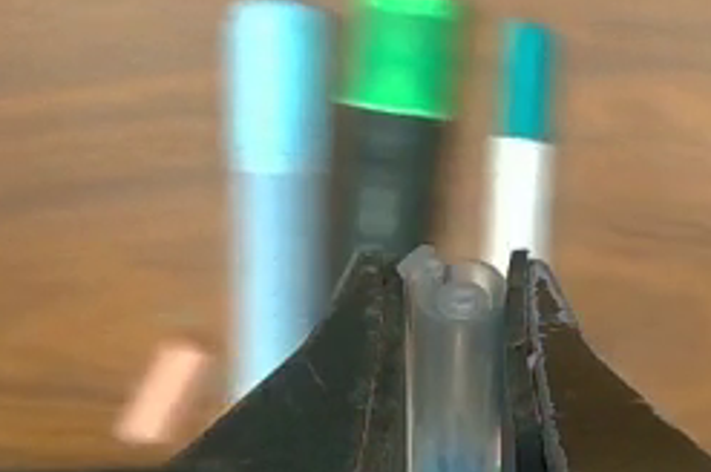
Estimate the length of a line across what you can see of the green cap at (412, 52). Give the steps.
Real size ≈ 2.8 cm
Edge pixels: (349, 45), (455, 57)
Size in the image = √((455 − 349)² + (57 − 45)²) = 107 px
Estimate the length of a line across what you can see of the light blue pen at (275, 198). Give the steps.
Real size ≈ 2.5 cm
Edge pixels: (231, 198), (323, 198)
Size in the image = 323 − 231 = 92 px
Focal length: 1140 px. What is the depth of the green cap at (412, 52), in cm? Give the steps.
Distance from the camera = focal length × real size / size in the image = 1140 × 2.8 / 107 = 29.8 cm
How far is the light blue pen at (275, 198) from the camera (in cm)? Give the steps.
Distance from the camera = focal length × real size / size in the image = 1140 × 2.5 / 92 = 31.0 cm
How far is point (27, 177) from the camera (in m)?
0.335
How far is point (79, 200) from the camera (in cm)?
33.2
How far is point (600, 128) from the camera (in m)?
0.302
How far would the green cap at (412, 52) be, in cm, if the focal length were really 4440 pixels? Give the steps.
Distance from the camera = focal length × real size / size in the image = 4440 × 2.8 / 107 = 116.2 cm
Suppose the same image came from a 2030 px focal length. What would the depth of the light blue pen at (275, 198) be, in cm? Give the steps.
Distance from the camera = focal length × real size / size in the image = 2030 × 2.5 / 92 = 55.2 cm
